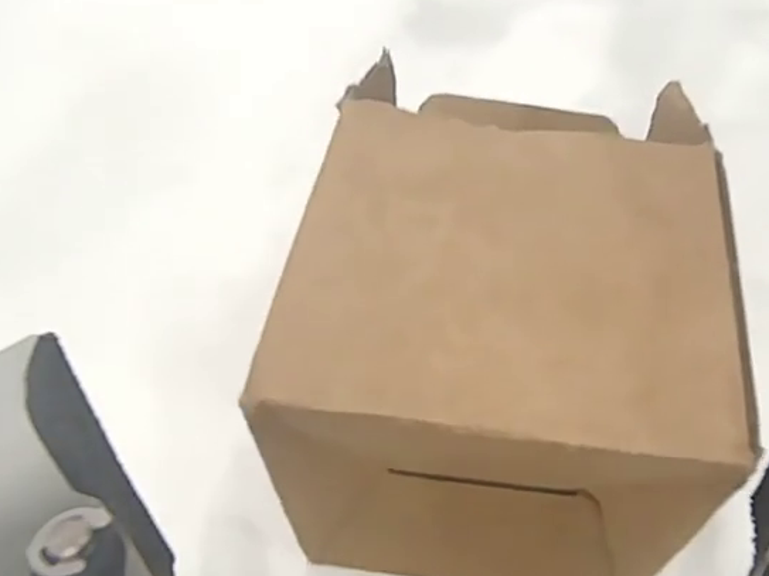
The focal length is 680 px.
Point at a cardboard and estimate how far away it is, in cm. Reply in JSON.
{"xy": [499, 382], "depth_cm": 10.6}
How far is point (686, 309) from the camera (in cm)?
11.6
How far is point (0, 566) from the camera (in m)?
0.079
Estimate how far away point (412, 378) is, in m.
0.106
